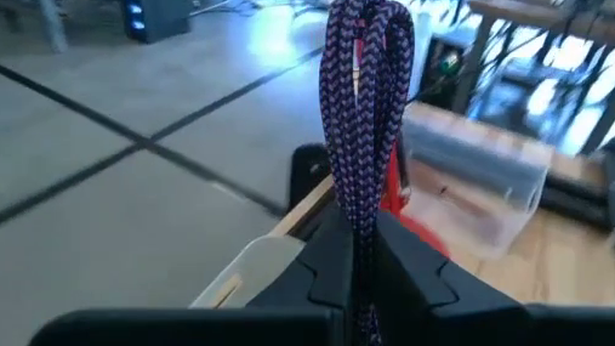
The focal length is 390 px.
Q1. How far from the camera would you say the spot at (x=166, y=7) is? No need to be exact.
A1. 3.1 m

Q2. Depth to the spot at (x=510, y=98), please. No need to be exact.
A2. 2.3 m

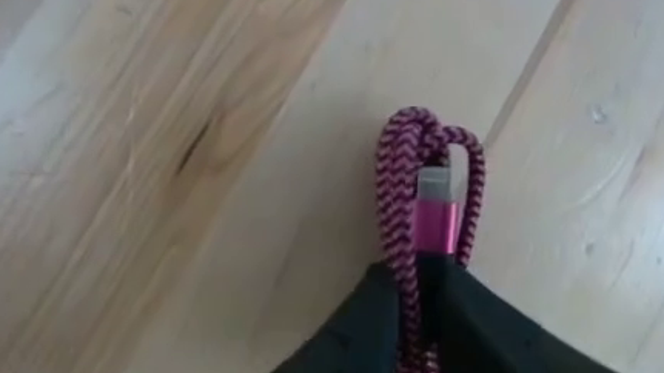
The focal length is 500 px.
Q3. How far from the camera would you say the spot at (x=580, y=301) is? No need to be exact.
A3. 0.1 m

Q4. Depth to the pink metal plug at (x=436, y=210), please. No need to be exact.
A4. 0.1 m

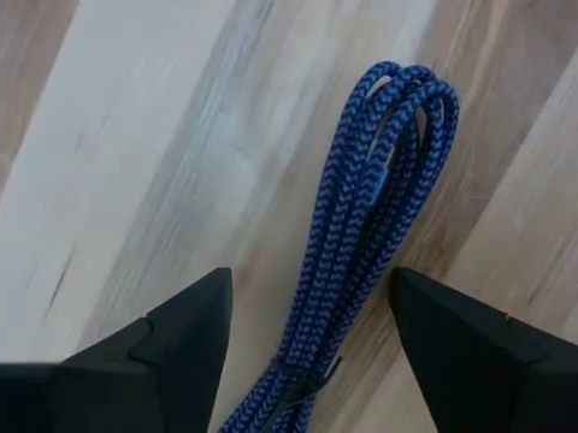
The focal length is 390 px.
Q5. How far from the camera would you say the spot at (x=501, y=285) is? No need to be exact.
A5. 0.1 m

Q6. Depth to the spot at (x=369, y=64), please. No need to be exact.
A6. 0.1 m

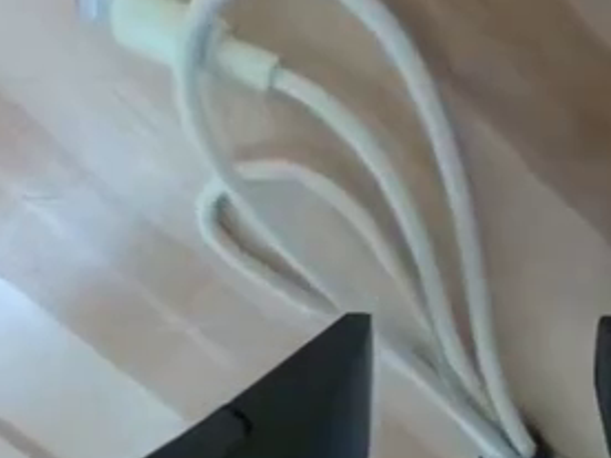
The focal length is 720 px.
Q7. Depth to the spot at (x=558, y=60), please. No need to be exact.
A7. 0.1 m

